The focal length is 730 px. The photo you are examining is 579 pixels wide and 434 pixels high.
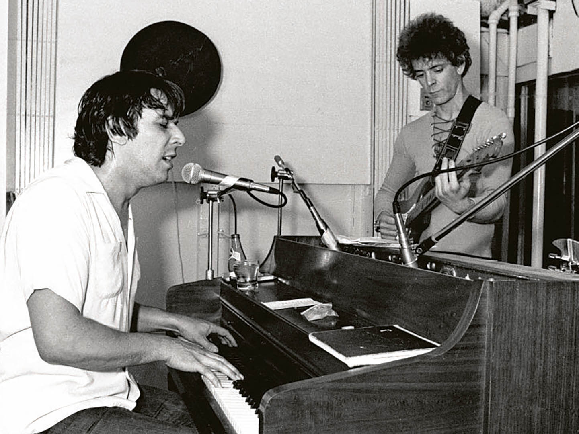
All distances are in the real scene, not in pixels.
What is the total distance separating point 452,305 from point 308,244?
1.14 m

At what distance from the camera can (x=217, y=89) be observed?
4287 millimetres

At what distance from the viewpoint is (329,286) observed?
2.41 m

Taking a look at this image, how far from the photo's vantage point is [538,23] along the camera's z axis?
436cm

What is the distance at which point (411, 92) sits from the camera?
14.9 ft

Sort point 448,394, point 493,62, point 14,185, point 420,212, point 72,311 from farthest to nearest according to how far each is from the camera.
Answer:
point 493,62 > point 14,185 > point 420,212 > point 72,311 > point 448,394

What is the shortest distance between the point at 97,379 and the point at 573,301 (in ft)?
4.35

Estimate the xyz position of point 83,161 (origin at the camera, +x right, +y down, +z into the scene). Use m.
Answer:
(-0.62, -0.17, 2.23)

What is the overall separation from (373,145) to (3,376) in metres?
2.94

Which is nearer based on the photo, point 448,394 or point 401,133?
point 448,394

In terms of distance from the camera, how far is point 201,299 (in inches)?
122

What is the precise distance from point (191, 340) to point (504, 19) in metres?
3.25

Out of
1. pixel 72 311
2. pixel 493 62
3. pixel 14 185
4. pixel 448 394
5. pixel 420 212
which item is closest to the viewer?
pixel 448 394

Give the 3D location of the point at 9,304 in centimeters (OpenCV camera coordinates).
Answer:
(-77, 24, 205)

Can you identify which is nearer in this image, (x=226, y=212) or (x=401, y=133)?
(x=401, y=133)

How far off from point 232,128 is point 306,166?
20.2 inches

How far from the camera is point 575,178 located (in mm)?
4264

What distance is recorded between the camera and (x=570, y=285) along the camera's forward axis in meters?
1.54

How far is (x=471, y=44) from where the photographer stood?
4.56 meters

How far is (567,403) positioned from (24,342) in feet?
4.65

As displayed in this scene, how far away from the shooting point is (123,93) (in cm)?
233

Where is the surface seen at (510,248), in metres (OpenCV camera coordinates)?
(1.44, 0.21, 4.73)

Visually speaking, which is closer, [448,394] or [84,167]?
[448,394]
